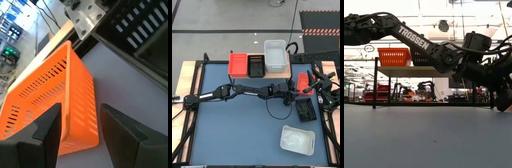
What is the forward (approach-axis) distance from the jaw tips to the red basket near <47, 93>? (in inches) about 5.1 inches
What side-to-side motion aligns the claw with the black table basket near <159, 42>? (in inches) right by 3.1 inches
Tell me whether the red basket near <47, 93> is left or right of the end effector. left
